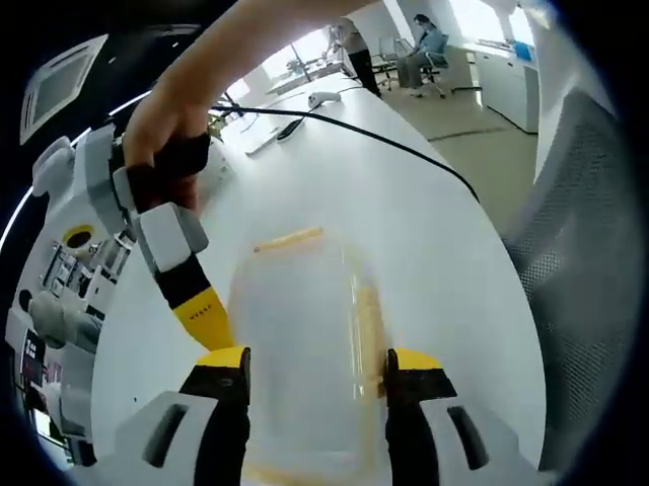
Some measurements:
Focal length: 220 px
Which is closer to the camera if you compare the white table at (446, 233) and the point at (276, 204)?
white table at (446, 233)
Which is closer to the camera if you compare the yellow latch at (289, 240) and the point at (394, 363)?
point at (394, 363)
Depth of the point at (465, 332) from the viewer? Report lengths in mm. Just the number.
137
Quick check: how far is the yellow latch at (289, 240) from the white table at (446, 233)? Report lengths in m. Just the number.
0.192
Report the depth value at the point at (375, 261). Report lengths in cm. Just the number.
21.1
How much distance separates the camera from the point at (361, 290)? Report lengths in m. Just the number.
0.200
